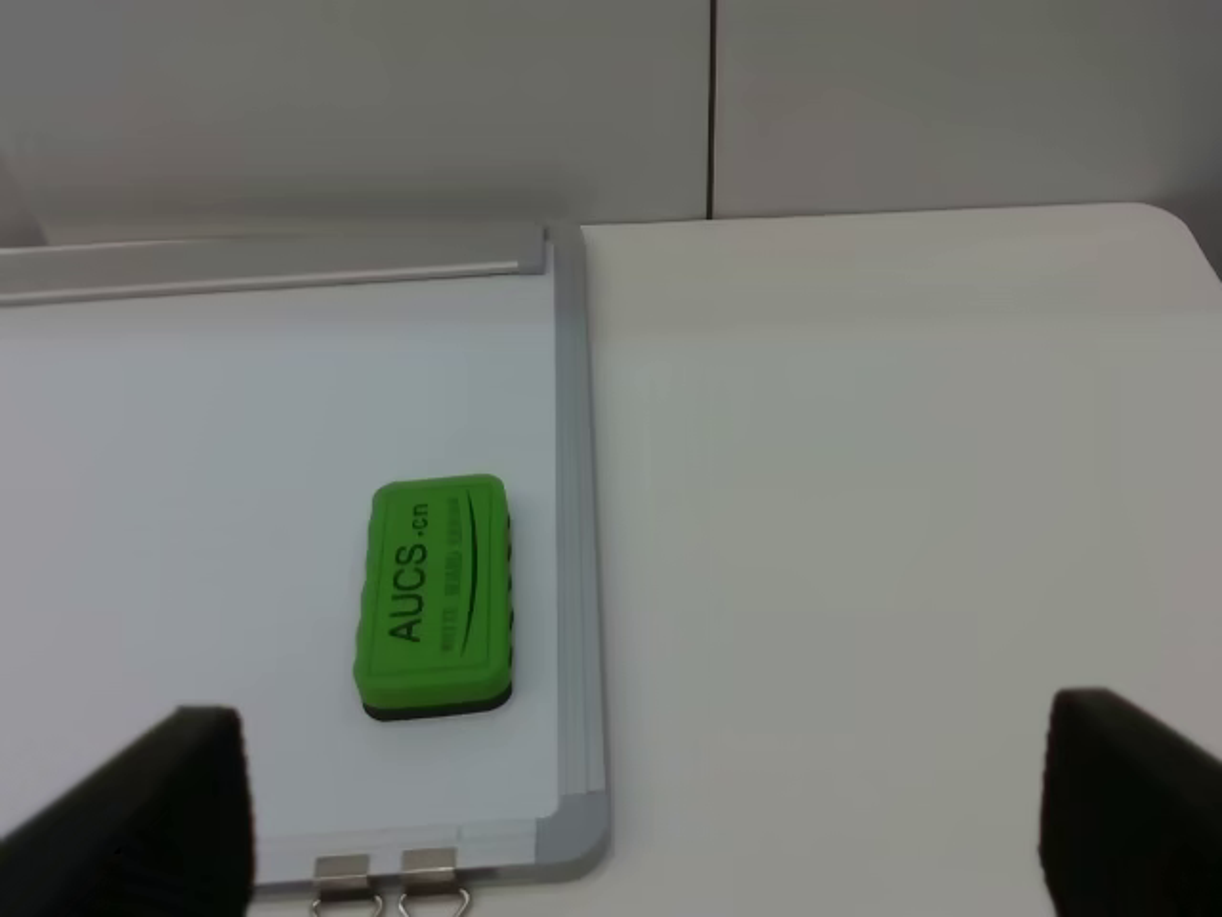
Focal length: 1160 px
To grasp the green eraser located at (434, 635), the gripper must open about 6 cm.
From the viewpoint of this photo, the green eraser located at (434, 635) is 43 cm away.
